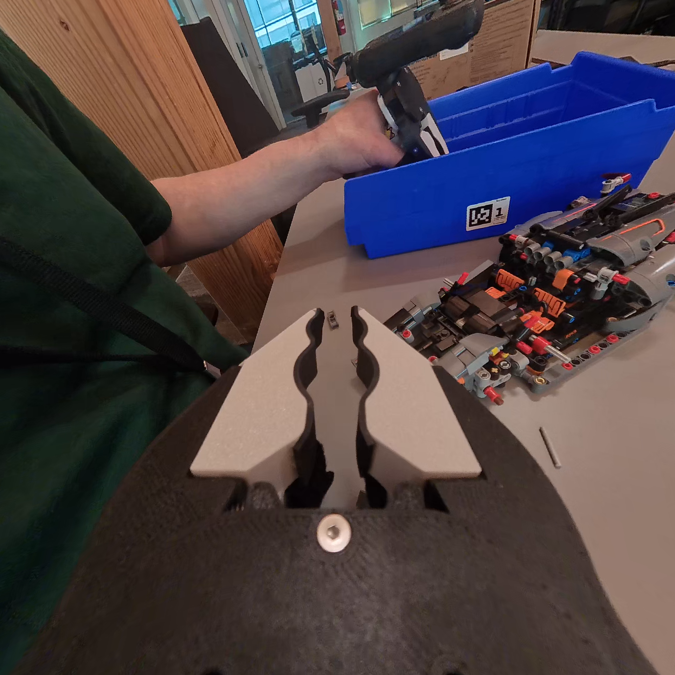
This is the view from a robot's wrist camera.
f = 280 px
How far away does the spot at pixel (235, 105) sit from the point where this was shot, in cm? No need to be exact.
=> 98 cm.
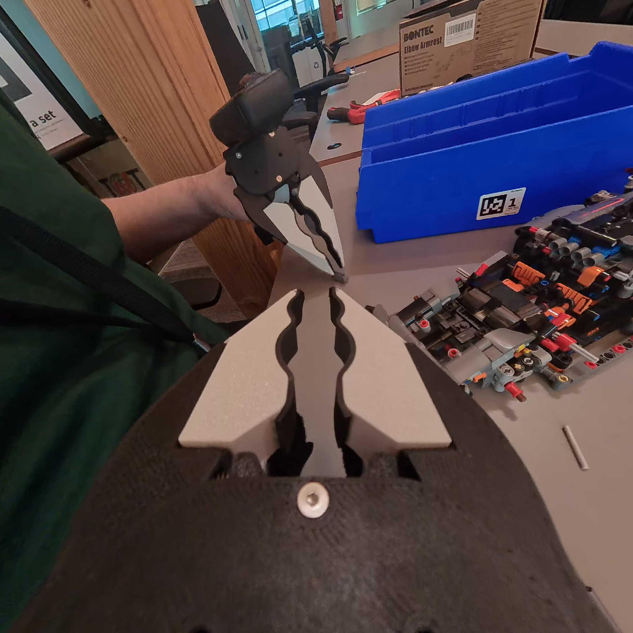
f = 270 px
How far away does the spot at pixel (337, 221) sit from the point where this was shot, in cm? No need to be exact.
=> 41 cm.
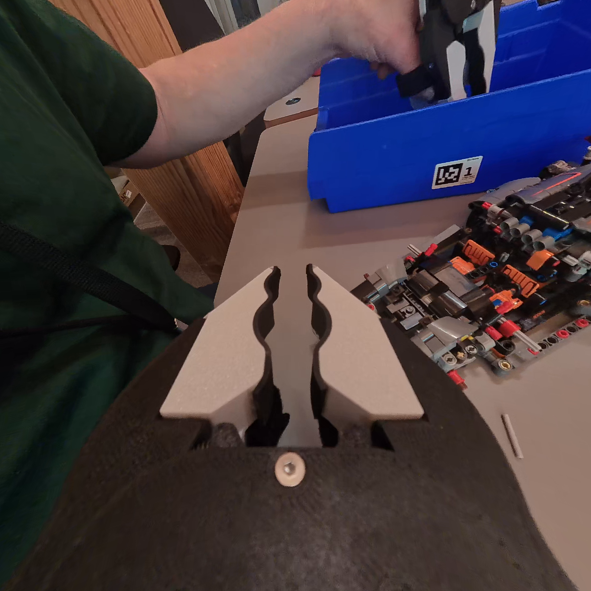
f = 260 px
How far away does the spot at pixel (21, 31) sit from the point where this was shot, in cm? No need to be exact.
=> 19 cm.
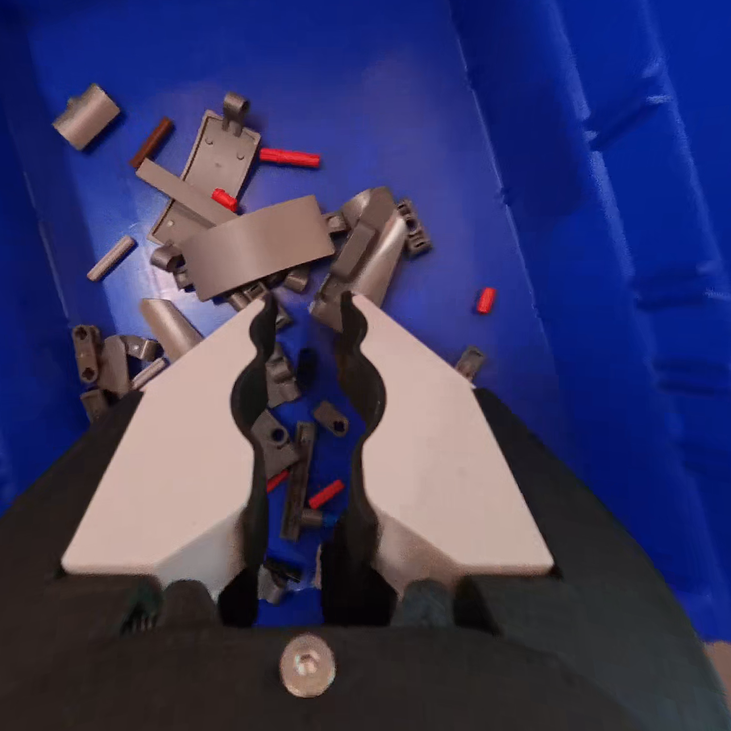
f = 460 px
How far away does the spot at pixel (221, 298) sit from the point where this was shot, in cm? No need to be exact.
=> 18 cm.
